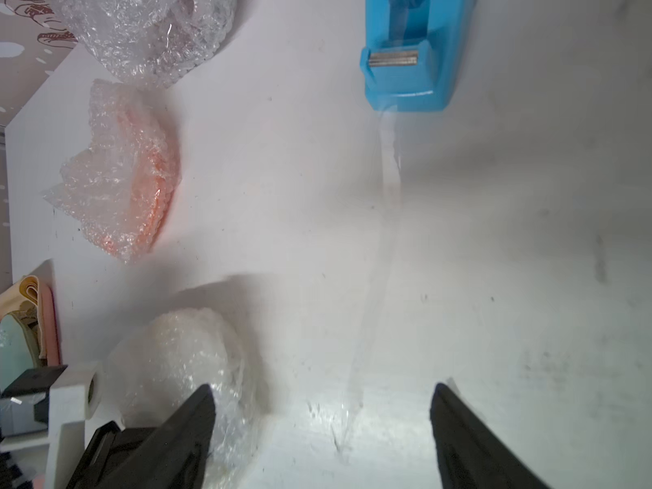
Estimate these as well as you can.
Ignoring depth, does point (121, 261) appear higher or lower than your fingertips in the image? higher
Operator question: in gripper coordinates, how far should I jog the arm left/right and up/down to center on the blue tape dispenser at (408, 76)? 4 cm right, 10 cm up
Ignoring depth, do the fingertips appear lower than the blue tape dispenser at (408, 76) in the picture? yes
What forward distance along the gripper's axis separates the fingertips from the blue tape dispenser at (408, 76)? 10 cm
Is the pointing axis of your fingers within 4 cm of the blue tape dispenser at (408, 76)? no
